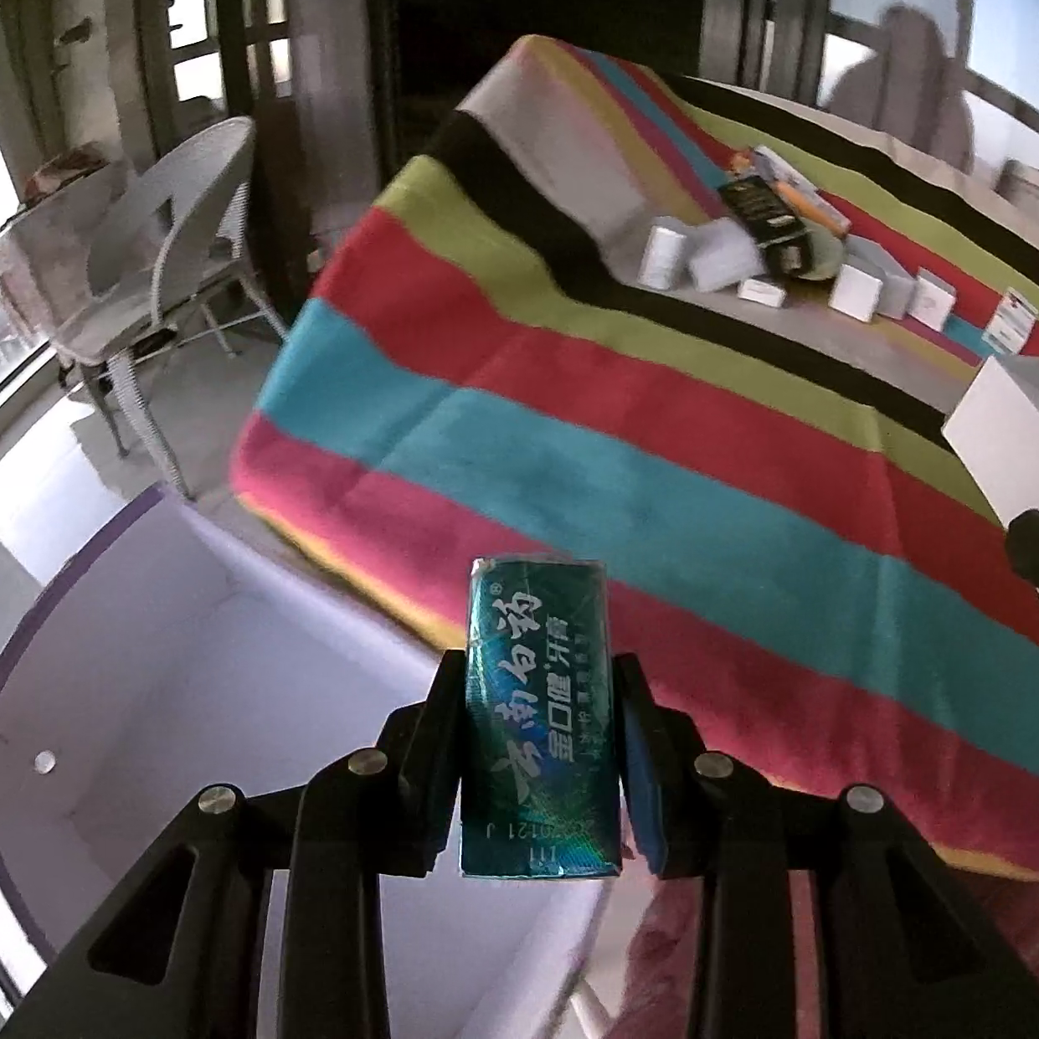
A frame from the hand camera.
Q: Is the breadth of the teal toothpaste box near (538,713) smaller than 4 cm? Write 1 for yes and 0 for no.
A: 1
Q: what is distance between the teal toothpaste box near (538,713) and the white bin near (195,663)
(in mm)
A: Roughly 285 mm
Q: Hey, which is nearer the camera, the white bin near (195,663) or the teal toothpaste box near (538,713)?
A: The teal toothpaste box
